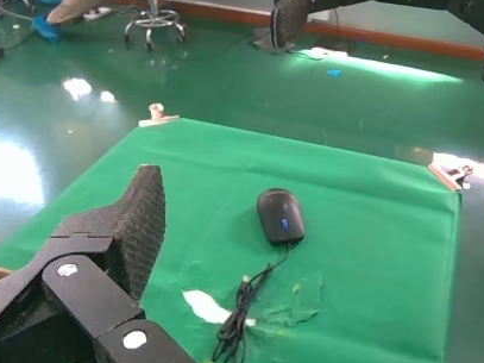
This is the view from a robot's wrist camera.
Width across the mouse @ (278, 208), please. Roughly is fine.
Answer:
57 mm
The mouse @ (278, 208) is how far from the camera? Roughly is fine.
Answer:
721 mm
